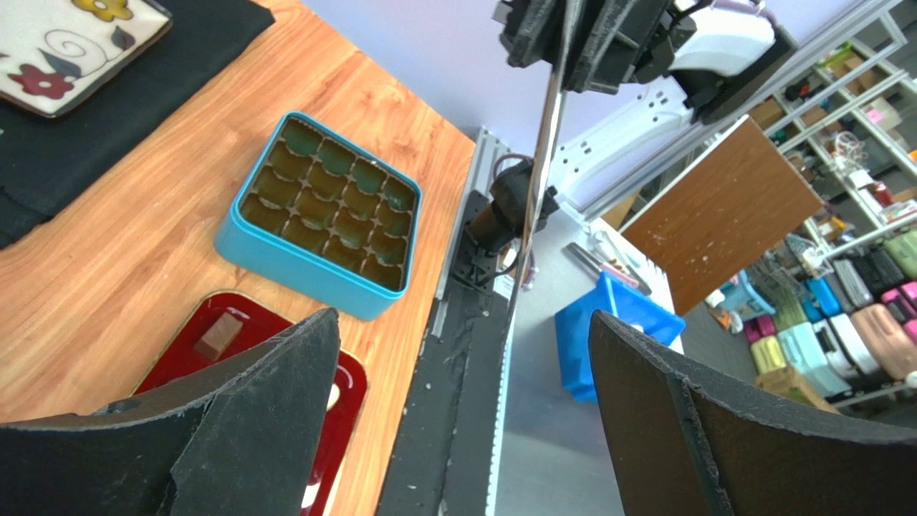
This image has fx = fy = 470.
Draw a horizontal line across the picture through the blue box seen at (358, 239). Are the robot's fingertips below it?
yes
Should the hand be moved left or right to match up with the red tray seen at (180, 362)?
left
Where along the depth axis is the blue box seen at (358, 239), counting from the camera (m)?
0.500 m
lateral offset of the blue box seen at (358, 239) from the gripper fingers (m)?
0.116 m left
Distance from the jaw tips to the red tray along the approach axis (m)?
0.089 m
